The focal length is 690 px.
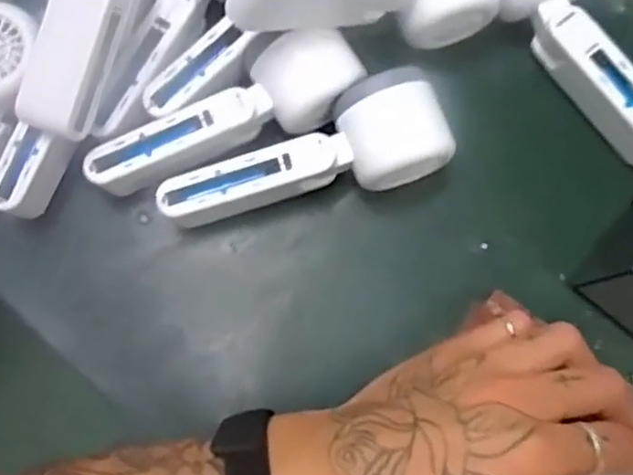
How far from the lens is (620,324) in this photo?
405mm

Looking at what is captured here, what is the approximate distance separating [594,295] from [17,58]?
0.355 meters

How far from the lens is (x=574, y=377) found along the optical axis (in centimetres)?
31.8

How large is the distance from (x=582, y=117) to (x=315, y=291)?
0.193 meters

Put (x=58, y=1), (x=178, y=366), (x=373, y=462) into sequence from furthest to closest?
1. (x=178, y=366)
2. (x=58, y=1)
3. (x=373, y=462)

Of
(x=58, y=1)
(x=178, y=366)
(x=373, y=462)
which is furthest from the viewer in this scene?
(x=178, y=366)

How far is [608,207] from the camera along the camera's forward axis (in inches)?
16.36

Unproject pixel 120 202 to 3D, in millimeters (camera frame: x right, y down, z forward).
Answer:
(-121, -22, 414)

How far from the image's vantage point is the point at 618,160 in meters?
0.419

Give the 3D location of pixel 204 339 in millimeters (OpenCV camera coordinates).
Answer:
(-66, 59, 402)

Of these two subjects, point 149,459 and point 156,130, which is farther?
point 156,130

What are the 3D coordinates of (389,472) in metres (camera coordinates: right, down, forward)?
(0.031, 0.101, 0.305)

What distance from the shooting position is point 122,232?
410 millimetres

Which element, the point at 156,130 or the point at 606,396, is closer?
the point at 606,396

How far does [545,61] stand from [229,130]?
197 millimetres

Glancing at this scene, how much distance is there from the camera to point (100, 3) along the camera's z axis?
34.5cm

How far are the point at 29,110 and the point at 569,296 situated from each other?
32.3 centimetres

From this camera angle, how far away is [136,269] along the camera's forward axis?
15.99 inches

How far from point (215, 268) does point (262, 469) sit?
0.440ft

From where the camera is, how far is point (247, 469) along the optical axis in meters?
0.313

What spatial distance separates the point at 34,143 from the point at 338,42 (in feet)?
0.604

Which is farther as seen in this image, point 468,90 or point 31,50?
point 468,90

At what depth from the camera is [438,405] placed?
314 millimetres
